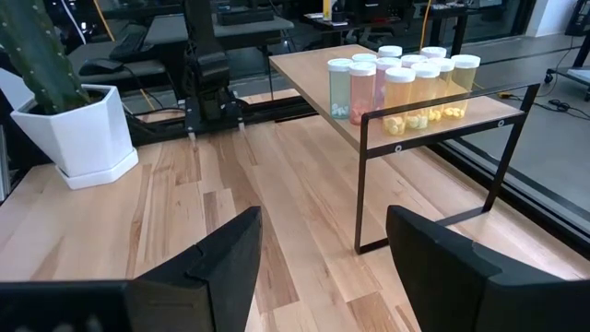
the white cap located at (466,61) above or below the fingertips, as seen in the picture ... above
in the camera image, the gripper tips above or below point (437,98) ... below
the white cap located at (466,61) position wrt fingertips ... right 150 millimeters, up 49 millimeters, forward 212 millimeters
